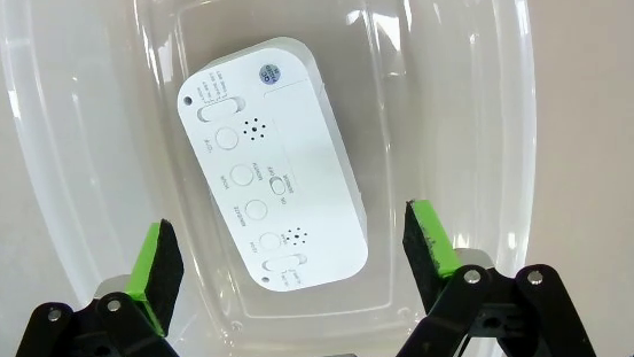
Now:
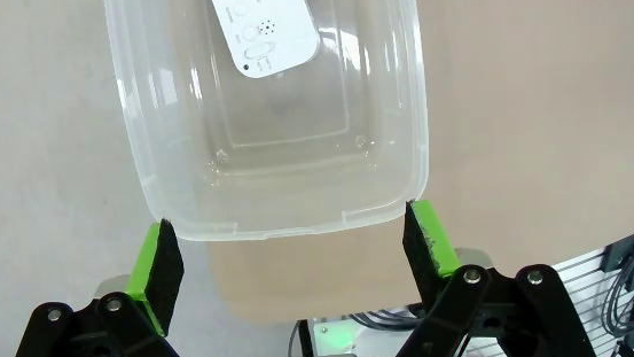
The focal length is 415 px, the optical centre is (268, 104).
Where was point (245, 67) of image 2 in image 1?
[265, 279]
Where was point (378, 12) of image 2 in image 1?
[448, 174]
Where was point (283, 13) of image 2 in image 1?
[320, 220]
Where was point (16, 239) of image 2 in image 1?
[22, 246]
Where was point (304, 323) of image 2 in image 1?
out of view
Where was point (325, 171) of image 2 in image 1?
[357, 340]
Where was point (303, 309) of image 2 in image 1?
out of view
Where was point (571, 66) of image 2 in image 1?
out of view
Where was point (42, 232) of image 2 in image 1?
[48, 240]
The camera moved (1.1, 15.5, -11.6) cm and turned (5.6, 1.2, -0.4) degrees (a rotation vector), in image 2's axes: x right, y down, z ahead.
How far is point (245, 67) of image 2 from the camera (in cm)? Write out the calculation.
Match in image 1: (265, 279)
Lens distortion: too large to triangulate
Depth: about 33.3 cm
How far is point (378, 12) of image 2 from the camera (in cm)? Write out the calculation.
Match in image 1: (448, 174)
Lens distortion: too large to triangulate
Depth: about 36.2 cm
